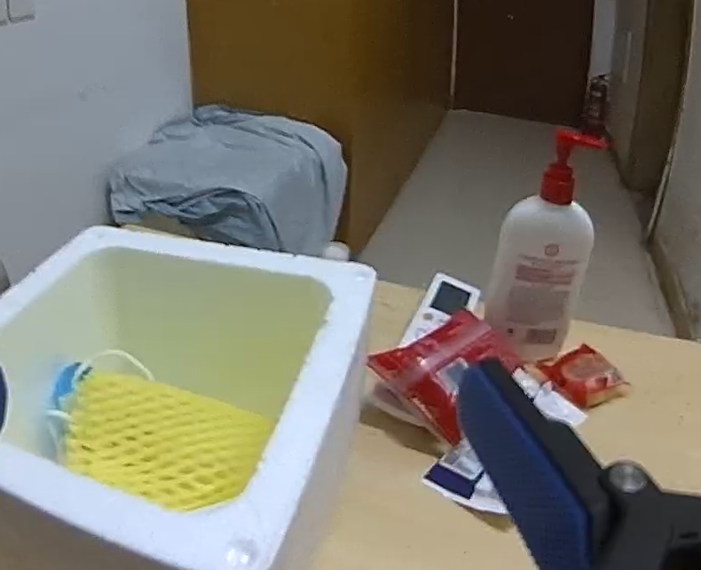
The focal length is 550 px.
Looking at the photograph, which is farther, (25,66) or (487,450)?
(25,66)

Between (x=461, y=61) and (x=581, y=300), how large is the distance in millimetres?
2513

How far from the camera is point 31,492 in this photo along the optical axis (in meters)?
0.147

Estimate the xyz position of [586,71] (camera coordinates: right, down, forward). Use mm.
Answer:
(1803, -1452, 3515)

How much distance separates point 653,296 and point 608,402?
5.903ft

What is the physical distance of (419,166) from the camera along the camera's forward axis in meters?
2.952

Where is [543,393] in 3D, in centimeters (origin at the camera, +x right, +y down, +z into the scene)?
(15.0, 8.5, 39.6)

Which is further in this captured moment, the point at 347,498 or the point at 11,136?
the point at 11,136

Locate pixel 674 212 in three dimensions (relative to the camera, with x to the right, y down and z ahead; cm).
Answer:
(135.2, -23.1, 193.7)

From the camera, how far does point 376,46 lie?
1780mm

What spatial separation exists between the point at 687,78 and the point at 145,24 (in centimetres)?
208.5

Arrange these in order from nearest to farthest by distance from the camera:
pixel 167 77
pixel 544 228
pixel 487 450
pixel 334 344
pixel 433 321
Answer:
1. pixel 487 450
2. pixel 334 344
3. pixel 544 228
4. pixel 433 321
5. pixel 167 77

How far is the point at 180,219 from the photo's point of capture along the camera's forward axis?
4.519 ft

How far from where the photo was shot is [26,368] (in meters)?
0.235

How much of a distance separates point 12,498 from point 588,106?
4.054m

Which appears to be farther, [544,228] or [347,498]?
[544,228]

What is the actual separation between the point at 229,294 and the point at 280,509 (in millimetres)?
149

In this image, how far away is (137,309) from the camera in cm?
29.9

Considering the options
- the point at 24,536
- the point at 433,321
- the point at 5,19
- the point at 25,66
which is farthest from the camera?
the point at 25,66

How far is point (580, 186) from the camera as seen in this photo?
2818 mm

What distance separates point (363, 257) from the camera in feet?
6.911

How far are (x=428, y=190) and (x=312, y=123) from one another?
109.6 centimetres

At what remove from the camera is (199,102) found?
1.783 m
